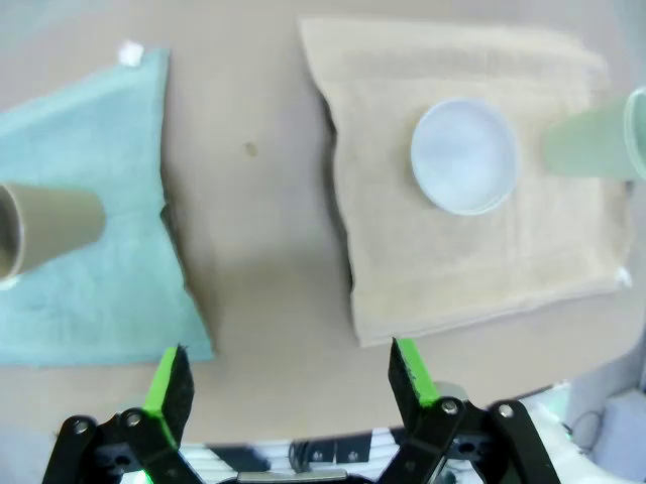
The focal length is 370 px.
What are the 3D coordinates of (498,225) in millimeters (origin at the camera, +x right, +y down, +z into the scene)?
(210, -28, 386)

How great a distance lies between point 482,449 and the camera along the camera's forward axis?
8.4 cm

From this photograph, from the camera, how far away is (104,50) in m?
0.35

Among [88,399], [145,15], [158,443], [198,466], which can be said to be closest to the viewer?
[158,443]

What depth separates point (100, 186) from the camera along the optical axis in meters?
0.36

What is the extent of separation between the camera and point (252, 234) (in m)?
0.39

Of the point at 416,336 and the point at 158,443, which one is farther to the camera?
the point at 416,336

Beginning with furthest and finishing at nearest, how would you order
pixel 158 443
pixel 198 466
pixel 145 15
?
1. pixel 198 466
2. pixel 145 15
3. pixel 158 443

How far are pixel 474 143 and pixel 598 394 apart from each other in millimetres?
2011

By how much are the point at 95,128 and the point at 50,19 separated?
0.21 m

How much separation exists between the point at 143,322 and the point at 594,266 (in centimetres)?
56.2

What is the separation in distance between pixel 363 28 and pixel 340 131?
13.3cm

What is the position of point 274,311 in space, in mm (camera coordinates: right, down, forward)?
(-46, 68, 400)

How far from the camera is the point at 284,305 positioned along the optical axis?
399mm

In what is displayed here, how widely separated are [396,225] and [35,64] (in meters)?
0.51

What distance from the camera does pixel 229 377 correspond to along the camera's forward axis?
1.349 feet

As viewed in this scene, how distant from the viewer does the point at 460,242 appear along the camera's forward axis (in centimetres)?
38.7

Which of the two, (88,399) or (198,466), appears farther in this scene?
(198,466)

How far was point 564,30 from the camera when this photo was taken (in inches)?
14.07

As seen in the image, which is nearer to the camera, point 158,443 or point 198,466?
point 158,443

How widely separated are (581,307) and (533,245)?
0.472ft

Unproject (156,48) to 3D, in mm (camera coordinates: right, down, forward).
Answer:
(-182, -231, 350)

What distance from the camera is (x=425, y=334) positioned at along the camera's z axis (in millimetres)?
412
